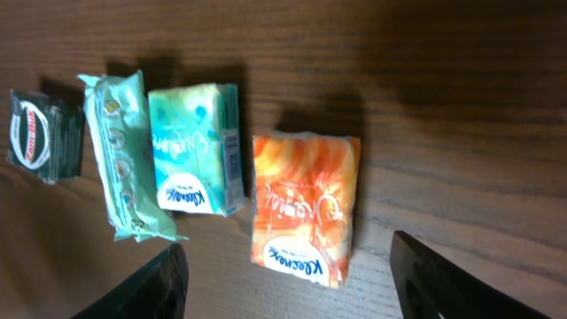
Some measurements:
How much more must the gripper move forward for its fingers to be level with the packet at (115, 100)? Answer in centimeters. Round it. About 9 cm, forward only.
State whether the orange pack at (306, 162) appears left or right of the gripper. Right, no doubt.
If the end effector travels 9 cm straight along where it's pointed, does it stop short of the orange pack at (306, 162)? No
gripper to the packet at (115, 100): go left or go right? Left, no doubt.
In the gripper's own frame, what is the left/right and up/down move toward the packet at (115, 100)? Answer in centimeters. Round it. Shift 10 cm left and 3 cm up.
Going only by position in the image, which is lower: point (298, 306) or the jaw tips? Point (298, 306) is lower in the image.
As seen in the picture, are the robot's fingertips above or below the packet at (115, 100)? The robot's fingertips appear below the packet at (115, 100) in the picture.
